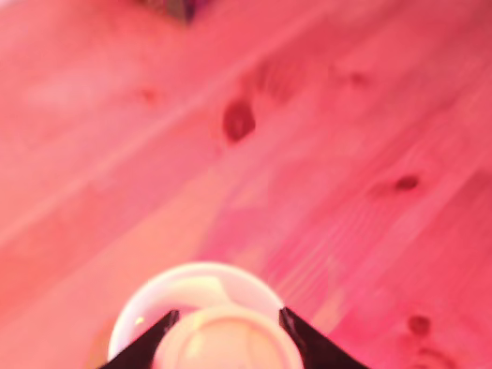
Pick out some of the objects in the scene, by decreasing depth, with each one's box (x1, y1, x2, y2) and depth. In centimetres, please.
dark object: [222, 99, 256, 143], 32.7 cm
dark object: [395, 175, 419, 191], 31.5 cm
dark object: [408, 316, 431, 337], 27.1 cm
white bowl: [108, 262, 284, 361], 19.8 cm

